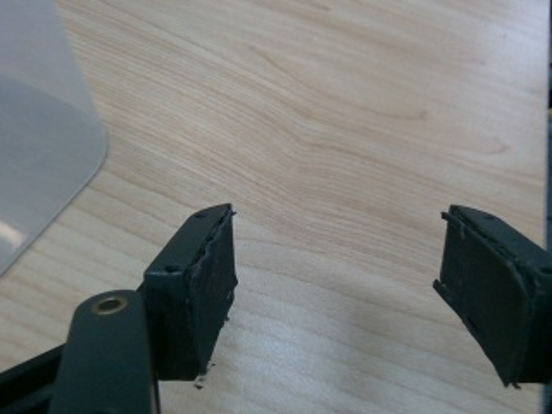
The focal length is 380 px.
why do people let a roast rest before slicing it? resting helps the meat hold onto its juices when it's cut.
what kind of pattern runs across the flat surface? it has a light wood grain pattern with thin, wavy lines.
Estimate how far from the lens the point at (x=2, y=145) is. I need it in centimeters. 15.6
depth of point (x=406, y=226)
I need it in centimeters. 14.9
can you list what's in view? there are two black gripper fingers, a pale wood-look surface and a see-through greyish plastic piece with a rounded corner.
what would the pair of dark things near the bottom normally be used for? they're normally used for gripping and picking things up.
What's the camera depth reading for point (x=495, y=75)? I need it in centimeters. 20.2
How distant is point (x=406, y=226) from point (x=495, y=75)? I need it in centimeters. 12.2
